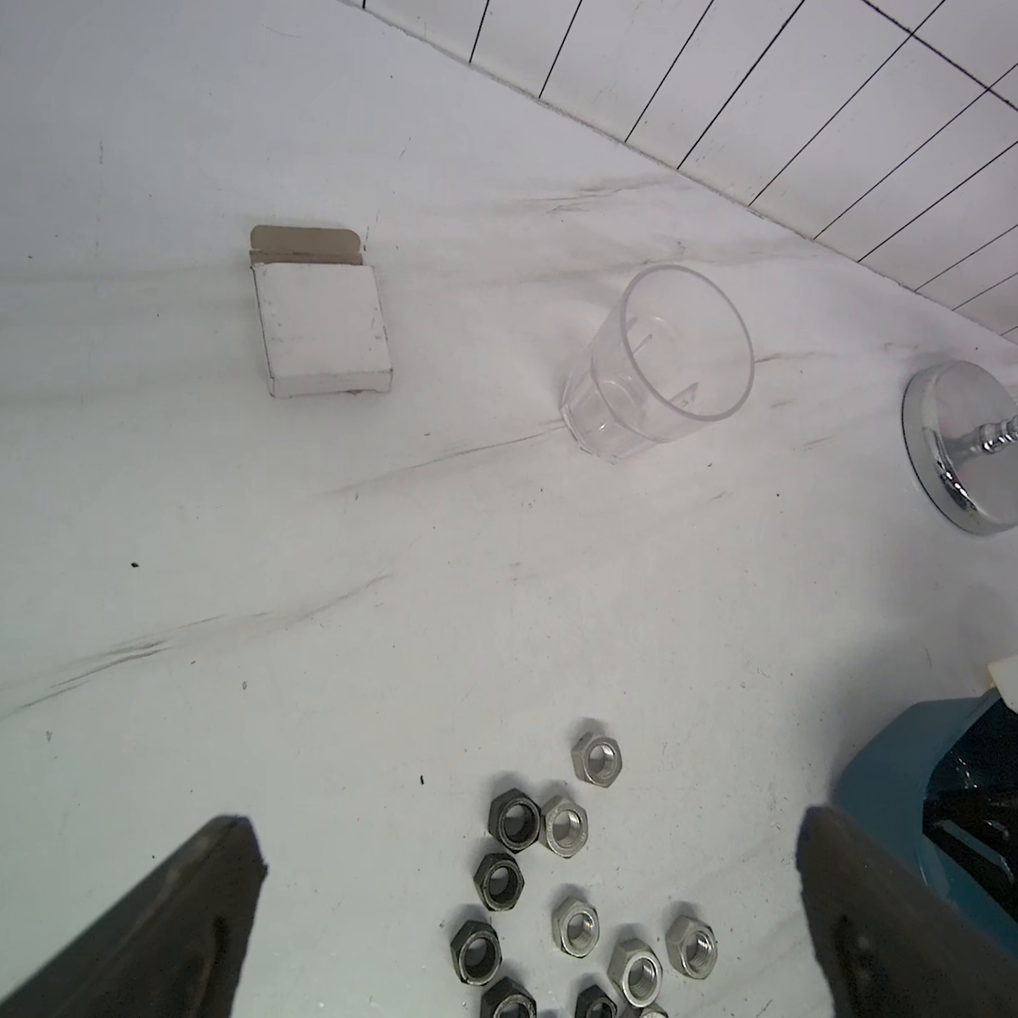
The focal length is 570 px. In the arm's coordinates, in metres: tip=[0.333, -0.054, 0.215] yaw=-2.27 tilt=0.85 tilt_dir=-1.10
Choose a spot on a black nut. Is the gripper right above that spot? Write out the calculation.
Black nut: pixel (513, 814)
Spot straight below the gripper: (337, 744)
Gap right in the picture: about 0.089 m
Gap up in the picture: about -0.035 m
Picture right, in the arm's axes = (cos(yaw), sin(yaw)) = (cos(-2.27), sin(-2.27)) = (-0.644, -0.765)
Picture up, in the arm's axes = (-sin(yaw), cos(yaw)) = (0.765, -0.644)
Move = gap right * picture right + gap up * picture up = 0.089 * (-0.644, -0.765) + (-0.035) * (0.765, -0.644) = (-0.084, -0.046) m
New position = tip + move = (0.333, -0.054) + (-0.084, -0.046) = (0.249, -0.100) m
Distance to move = sqrt((-0.084)^2 + (-0.046)^2) = 0.096 m
Lined up (within 0.02 m)? 0.096 >= 0.02, so no
